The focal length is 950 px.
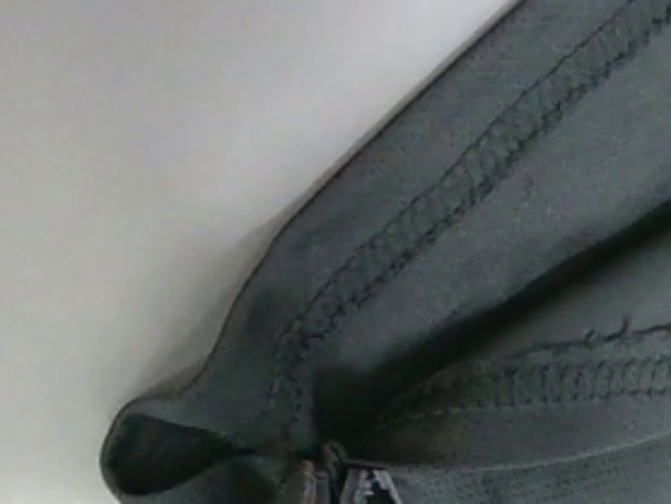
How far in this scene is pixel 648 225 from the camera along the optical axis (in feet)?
0.526

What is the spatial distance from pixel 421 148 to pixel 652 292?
50 mm

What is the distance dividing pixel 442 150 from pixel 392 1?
23 mm

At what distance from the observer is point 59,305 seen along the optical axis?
0.436 ft

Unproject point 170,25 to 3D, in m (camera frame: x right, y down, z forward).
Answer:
(-0.021, -0.029, 0.126)

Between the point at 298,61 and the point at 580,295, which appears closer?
the point at 298,61

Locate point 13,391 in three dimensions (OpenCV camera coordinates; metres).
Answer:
(-0.047, 0.020, 0.135)

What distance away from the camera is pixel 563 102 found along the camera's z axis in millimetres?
146

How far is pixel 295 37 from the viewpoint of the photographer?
0.131m

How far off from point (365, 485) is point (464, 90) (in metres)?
0.059

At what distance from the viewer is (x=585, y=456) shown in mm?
163

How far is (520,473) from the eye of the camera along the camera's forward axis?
16.1 cm

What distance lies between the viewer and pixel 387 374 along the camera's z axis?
0.150 meters

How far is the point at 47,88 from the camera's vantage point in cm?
12.3

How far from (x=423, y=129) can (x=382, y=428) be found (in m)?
0.048

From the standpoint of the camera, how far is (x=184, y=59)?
5.03 inches

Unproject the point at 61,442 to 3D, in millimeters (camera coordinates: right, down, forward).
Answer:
(-41, 29, 140)

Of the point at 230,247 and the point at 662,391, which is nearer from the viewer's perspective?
the point at 230,247

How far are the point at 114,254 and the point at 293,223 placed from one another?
0.085ft

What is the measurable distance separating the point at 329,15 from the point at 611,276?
0.210 feet

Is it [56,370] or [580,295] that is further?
[580,295]
